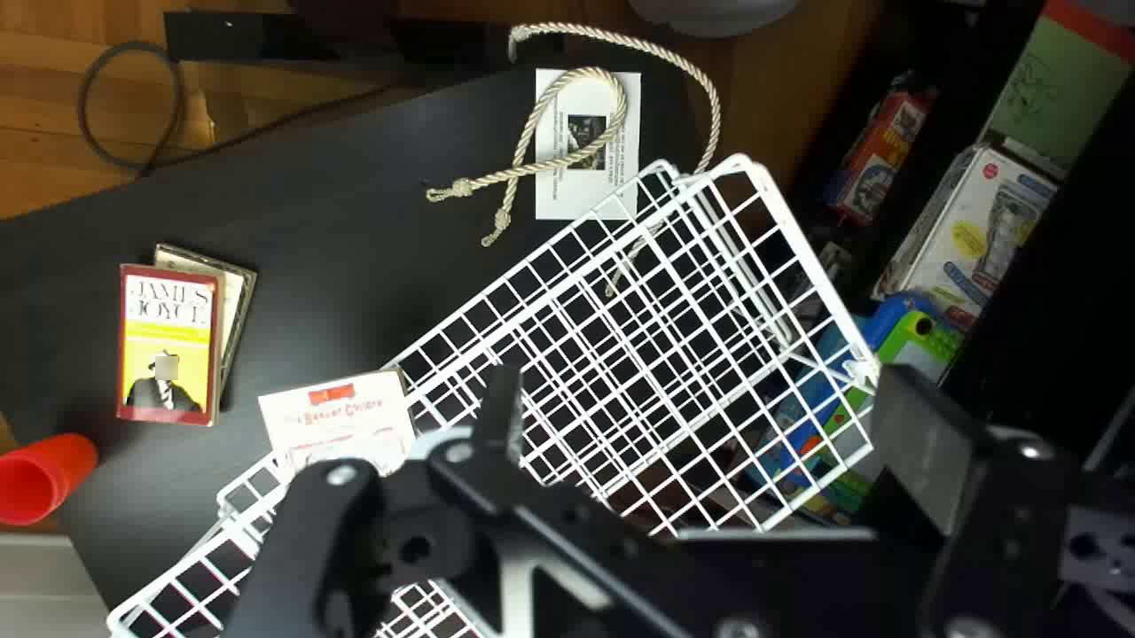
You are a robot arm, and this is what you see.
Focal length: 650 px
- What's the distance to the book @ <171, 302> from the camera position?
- 29.2 in
